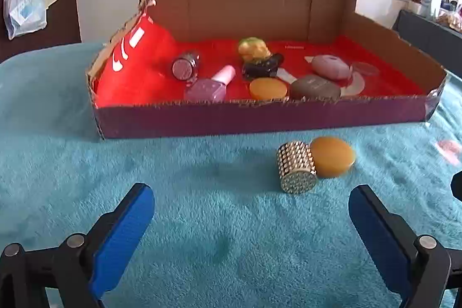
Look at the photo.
Q1. The brown compact at (x=315, y=87) is the target. Which way does the small glittery jar at (x=185, y=66) have to move in the image to reach it, right or left?
[A] left
[B] right
A1. [B] right

Q2. Direction check: does moving the amber round puck at (x=332, y=157) to the pink nail polish bottle at (x=212, y=84) mean going left or right in the image?
[A] right
[B] left
A2. [B] left

Q3. If the robot picked up the small glittery jar at (x=185, y=66), which way would it have to carry it in the image to reach the gold studded cylinder at (x=297, y=167), down or up?
[A] down
[B] up
A3. [A] down

Q4. Within the camera frame, is the amber round puck at (x=332, y=157) situated up or down from the orange disc at (x=268, y=88)?
[A] up
[B] down
A4. [B] down

Q5. is the dark bottle at (x=262, y=66) down or up from the amber round puck at (x=332, y=157) in the photo? choose one
[A] up
[B] down
A5. [A] up

